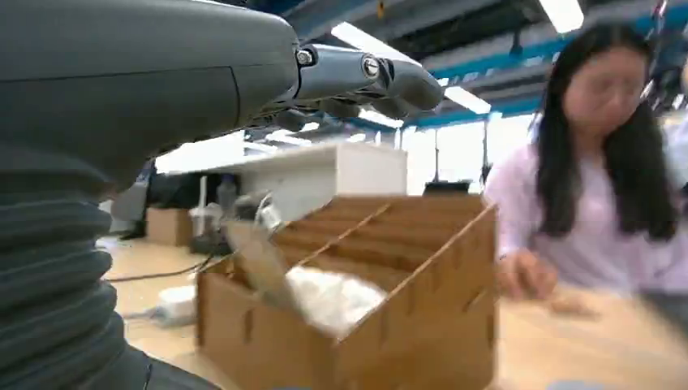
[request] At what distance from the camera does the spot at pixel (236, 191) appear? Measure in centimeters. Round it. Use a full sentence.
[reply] The distance from the camera to the spot at pixel (236, 191) is 115 cm.
